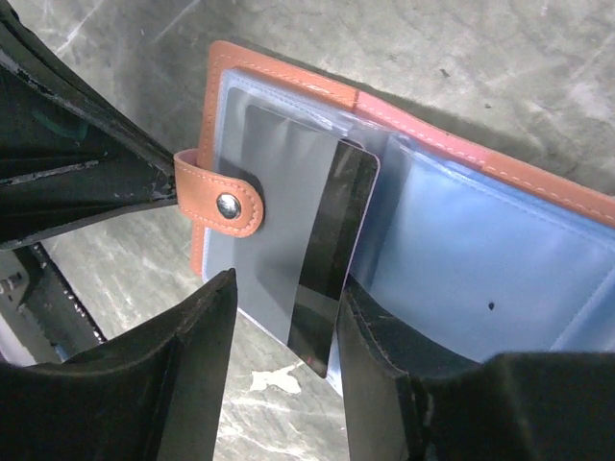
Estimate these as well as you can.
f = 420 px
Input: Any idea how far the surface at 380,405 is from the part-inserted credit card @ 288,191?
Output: 8.4 cm
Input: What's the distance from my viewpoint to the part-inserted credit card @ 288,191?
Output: 13.4 cm
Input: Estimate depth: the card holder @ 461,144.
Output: 11.0 cm
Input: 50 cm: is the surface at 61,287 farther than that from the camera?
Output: No
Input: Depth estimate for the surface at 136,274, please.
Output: 23.1 cm
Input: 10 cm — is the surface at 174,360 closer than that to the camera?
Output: Yes
